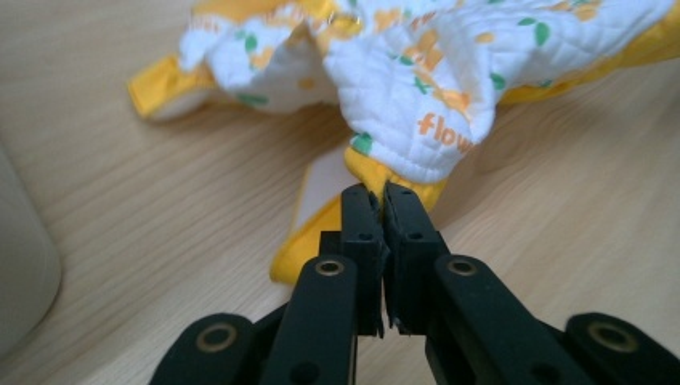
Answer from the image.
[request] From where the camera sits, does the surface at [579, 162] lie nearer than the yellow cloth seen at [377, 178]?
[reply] nope
